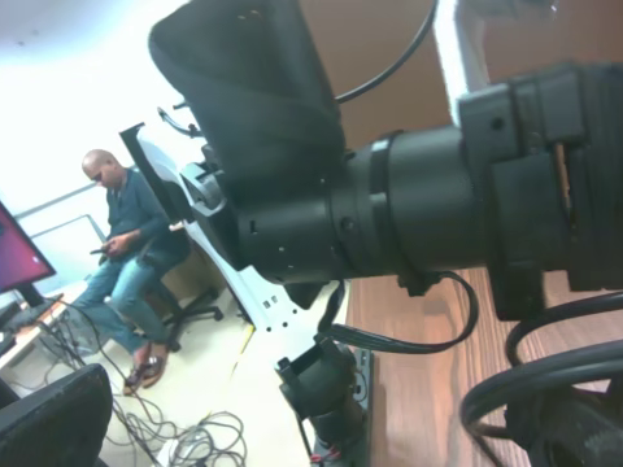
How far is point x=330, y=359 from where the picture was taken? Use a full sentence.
Point x=330, y=359 lies at roughly 47.7 cm from the camera.
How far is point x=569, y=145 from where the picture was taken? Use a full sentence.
Point x=569, y=145 lies at roughly 11.3 cm from the camera.
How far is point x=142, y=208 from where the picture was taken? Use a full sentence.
Point x=142, y=208 lies at roughly 256.4 cm from the camera.
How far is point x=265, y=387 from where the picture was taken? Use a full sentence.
Point x=265, y=387 lies at roughly 196.8 cm from the camera.
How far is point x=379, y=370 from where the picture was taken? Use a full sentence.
Point x=379, y=370 lies at roughly 62.9 cm from the camera.
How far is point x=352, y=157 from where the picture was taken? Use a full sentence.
Point x=352, y=157 lies at roughly 16.7 cm from the camera.
